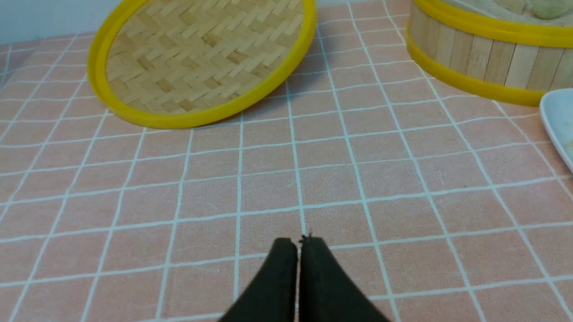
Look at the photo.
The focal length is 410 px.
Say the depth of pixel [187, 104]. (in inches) 15.0 in
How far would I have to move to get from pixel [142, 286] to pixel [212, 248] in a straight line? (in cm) 4.9 cm
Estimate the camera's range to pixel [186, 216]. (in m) 0.301 m
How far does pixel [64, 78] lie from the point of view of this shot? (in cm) 46.2 cm
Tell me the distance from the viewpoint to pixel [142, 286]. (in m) 0.259 m
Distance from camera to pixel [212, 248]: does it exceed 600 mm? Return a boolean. false
